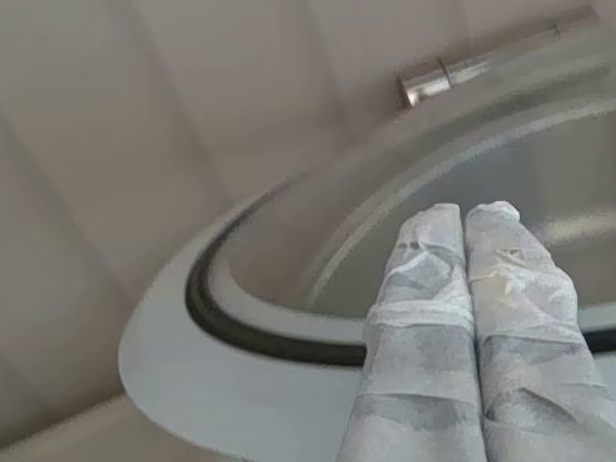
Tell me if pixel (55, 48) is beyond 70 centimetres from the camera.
no
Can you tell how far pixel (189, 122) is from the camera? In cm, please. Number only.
40.8
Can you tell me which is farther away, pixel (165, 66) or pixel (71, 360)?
pixel (71, 360)
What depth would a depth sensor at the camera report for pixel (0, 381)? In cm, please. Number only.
46.4
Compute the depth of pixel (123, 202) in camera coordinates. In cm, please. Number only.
42.3
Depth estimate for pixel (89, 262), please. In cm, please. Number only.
43.8
